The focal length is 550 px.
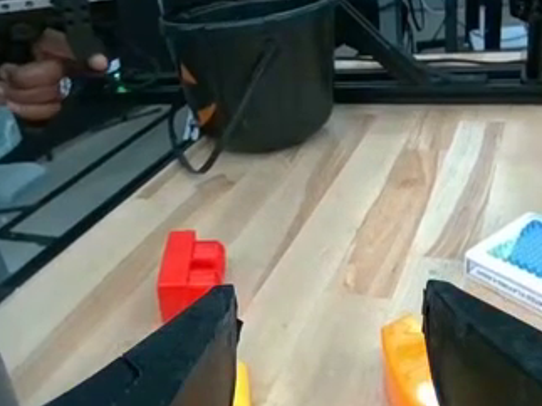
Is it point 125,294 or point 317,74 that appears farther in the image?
point 317,74

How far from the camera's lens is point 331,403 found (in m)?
0.276

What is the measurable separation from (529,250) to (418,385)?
136 mm

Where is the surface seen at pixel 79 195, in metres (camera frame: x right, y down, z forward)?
(-0.190, -0.007, 0.551)

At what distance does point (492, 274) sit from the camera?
0.320 m

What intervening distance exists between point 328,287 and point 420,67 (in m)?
0.344

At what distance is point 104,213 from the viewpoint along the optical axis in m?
0.505

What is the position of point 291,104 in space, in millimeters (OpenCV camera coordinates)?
(19, -92, 522)

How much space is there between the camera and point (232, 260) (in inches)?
15.90

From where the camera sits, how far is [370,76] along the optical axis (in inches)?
25.63

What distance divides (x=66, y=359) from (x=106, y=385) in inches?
11.82

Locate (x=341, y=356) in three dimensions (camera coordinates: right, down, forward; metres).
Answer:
(0.040, 0.086, 0.303)

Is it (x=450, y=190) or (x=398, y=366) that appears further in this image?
(x=450, y=190)

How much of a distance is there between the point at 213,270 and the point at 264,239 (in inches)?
2.89

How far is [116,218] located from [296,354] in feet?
0.810

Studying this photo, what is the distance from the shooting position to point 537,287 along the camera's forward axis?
0.297 metres

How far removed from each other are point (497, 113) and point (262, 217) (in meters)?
0.279

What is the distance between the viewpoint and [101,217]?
19.65 inches

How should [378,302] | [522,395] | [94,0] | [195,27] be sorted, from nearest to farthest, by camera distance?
[522,395], [378,302], [94,0], [195,27]

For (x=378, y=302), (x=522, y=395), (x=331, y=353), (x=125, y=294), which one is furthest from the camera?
(x=125, y=294)

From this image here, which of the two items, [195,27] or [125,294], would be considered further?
[195,27]

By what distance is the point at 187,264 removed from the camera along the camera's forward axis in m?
0.354

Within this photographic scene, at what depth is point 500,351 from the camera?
7.4cm
